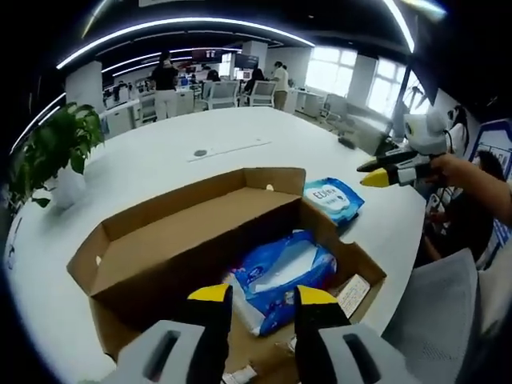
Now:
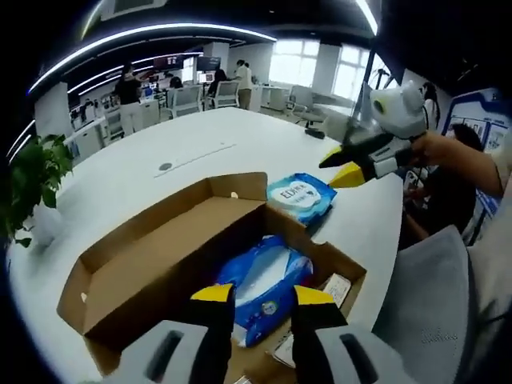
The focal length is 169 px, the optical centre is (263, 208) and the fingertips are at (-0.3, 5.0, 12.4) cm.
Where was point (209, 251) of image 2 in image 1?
[241, 234]
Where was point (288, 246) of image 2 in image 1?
[316, 242]
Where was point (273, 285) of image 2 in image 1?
[299, 275]
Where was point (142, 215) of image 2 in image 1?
[172, 193]
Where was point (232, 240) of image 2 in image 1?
[265, 227]
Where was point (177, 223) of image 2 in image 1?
[207, 206]
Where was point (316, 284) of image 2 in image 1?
[337, 282]
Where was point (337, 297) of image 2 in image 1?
[356, 296]
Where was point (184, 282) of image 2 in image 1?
[208, 262]
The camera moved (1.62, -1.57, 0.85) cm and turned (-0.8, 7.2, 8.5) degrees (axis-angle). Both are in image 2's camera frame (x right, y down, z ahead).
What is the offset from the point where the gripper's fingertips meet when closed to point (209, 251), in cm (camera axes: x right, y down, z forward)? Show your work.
In image 1: (241, 234)
Lens distortion: too large to triangulate
Estimated depth ~ 17.1 cm
Right of the camera ~ -5.8 cm
Down from the camera ~ 4.6 cm
Offset = (right, down, depth) - fingertips = (-5.8, 4.6, 17.1) - (-0.3, 5.0, 12.4) = (-5.5, -0.4, 4.7) cm
Between the fingers? no
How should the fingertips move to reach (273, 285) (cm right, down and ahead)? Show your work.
In image 1: (299, 275)
Lens distortion: too large to triangulate
Estimated depth ~ 16.7 cm
Right of the camera ~ 1.0 cm
Down from the camera ~ 8.2 cm
Offset = (right, down, depth) - fingertips = (1.0, 8.2, 16.7) - (-0.3, 5.0, 12.4) = (1.3, 3.2, 4.3) cm
Between the fingers? no
